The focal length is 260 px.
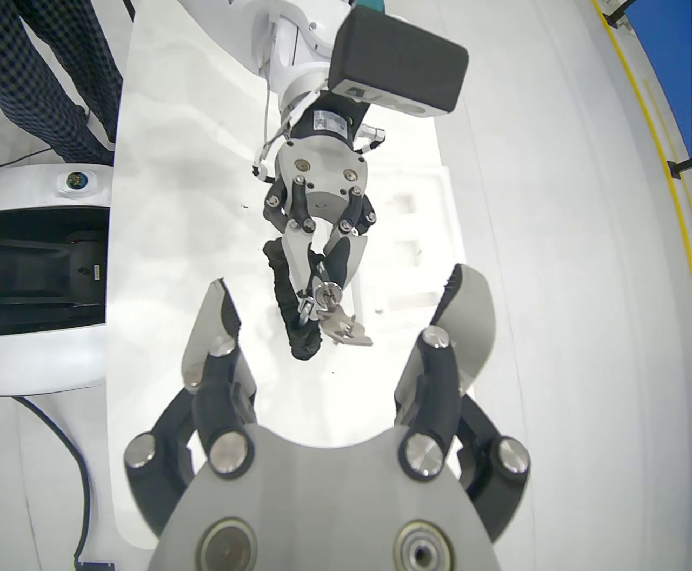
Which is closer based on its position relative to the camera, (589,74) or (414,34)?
(414,34)

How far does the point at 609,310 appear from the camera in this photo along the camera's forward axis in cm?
135.6

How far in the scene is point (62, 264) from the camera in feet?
1.95

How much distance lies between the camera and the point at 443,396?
7.0cm

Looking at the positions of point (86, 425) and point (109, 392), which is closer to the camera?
point (109, 392)

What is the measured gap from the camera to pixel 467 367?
81 millimetres

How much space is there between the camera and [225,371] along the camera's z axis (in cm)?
7.8

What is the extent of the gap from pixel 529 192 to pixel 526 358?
2.860 feet

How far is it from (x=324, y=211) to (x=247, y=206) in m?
0.27

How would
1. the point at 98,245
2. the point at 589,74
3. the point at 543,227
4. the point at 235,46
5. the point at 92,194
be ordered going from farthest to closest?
1. the point at 589,74
2. the point at 543,227
3. the point at 98,245
4. the point at 92,194
5. the point at 235,46

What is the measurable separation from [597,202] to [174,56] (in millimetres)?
2123

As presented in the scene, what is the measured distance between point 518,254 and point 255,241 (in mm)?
1348

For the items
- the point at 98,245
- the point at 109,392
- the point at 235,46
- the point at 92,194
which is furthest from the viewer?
the point at 98,245

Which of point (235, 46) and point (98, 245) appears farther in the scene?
point (98, 245)

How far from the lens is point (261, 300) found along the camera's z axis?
0.42m

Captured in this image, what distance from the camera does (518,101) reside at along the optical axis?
1.45m

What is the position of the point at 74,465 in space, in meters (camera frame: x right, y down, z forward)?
(-0.939, 0.678, 0.812)

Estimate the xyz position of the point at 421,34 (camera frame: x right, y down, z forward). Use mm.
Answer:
(39, -114, 117)

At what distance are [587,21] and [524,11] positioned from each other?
0.82 m

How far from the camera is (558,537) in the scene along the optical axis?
1097 millimetres

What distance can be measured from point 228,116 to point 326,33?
317 mm

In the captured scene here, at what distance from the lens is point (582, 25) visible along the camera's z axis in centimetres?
178.0

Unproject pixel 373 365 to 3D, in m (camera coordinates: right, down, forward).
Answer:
(0.058, 0.157, 0.446)
